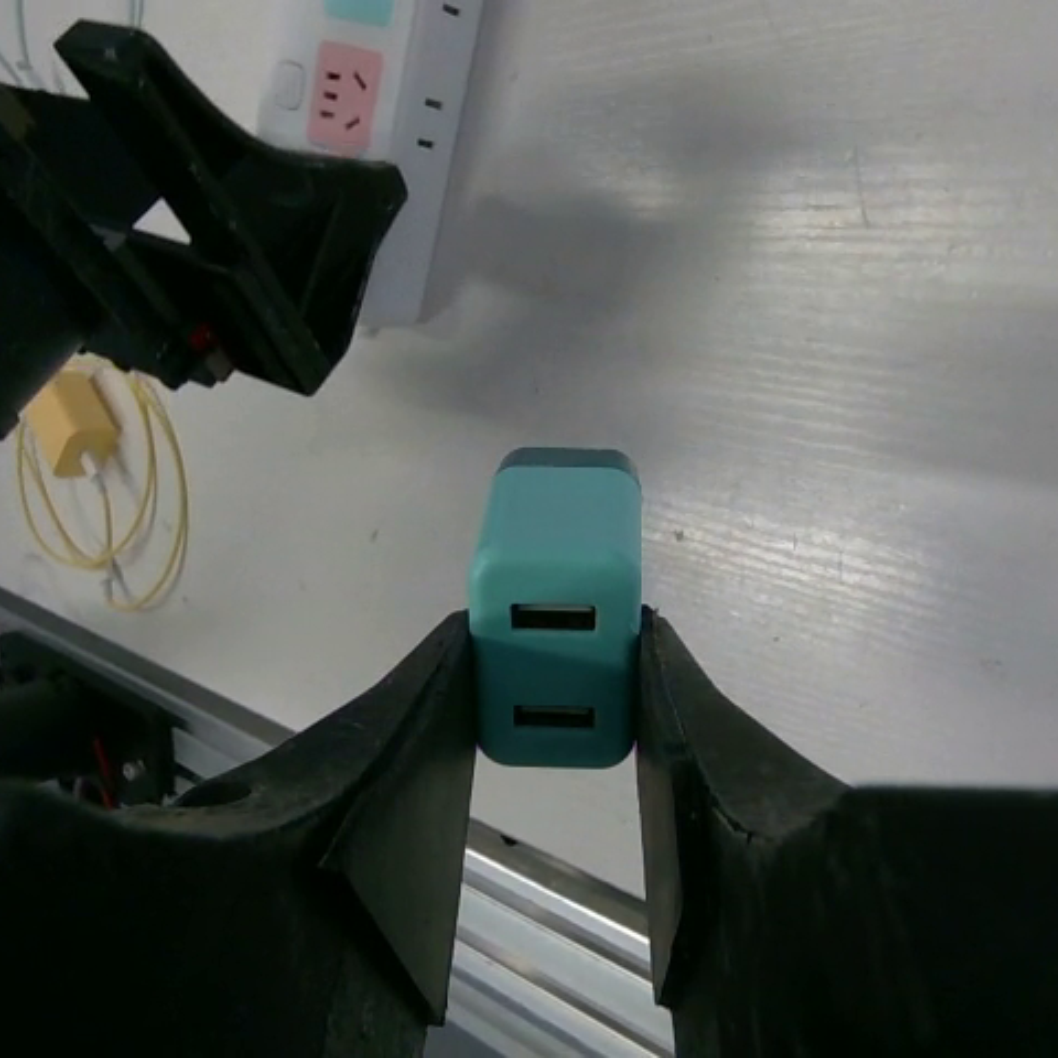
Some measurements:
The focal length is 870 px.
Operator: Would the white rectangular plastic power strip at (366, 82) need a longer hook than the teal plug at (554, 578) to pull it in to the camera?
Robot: yes
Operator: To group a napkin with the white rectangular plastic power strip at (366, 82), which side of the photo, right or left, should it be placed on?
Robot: left
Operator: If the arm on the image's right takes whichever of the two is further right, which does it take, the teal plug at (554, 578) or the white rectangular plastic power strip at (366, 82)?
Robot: the teal plug
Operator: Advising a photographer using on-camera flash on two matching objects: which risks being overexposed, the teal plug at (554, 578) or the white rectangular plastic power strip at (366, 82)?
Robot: the teal plug
